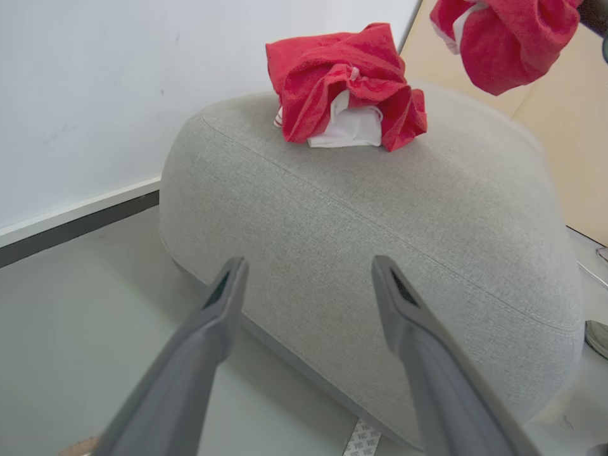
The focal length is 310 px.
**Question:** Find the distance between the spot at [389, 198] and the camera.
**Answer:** I'd say 336 millimetres.

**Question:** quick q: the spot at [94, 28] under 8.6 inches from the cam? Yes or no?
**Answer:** no

